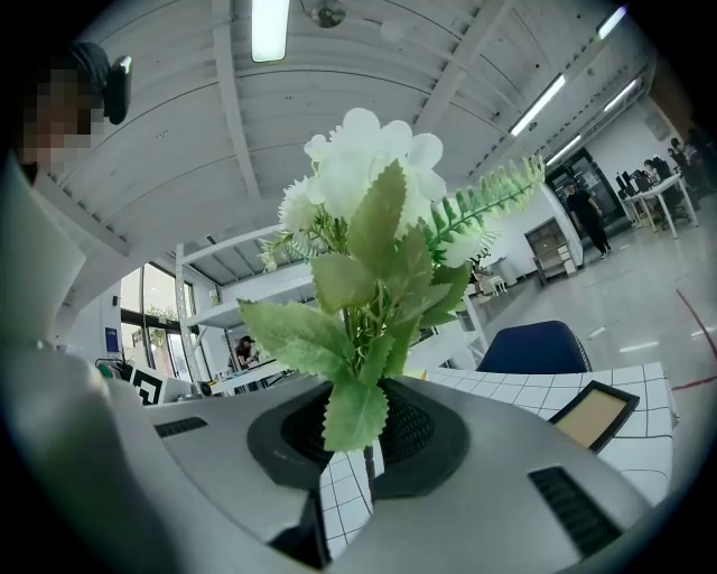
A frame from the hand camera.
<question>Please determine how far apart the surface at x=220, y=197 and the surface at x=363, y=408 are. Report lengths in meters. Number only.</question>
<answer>2.420</answer>
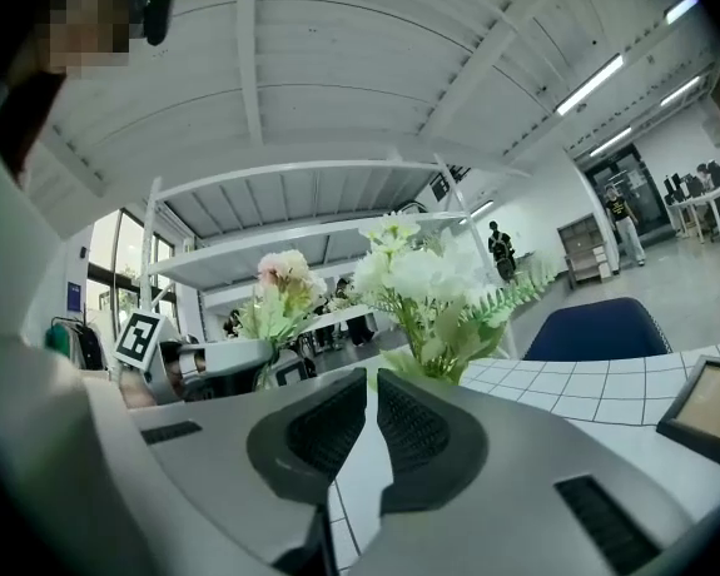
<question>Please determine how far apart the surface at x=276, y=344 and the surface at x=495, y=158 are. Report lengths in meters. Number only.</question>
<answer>4.118</answer>
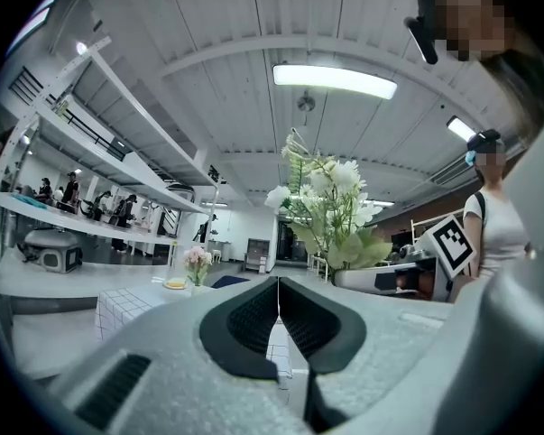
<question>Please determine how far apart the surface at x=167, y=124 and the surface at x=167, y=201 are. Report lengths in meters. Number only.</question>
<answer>1.459</answer>
